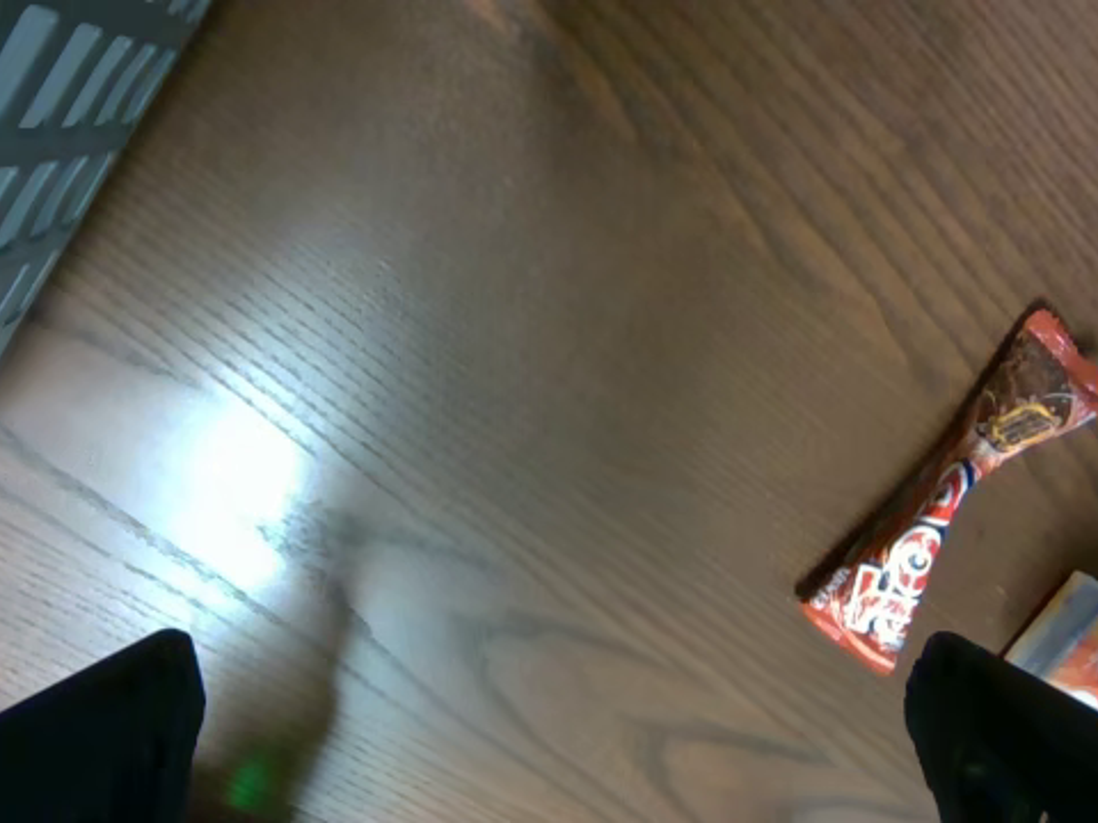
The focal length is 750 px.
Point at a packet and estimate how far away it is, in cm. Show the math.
Pixel: (1046, 389)
Edge pixels: (834, 638), (1077, 352)
Apparent size = √((1077 − 834)² + (638 − 352)²) = 375 px
Actual size ≈ 17.0 cm
Depth = focal length × actual size ÷ apparent size = 750 × 17.0 ÷ 375 = 34.0 cm
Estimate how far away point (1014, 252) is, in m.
0.327
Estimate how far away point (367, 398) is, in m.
0.309
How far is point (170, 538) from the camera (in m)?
0.316
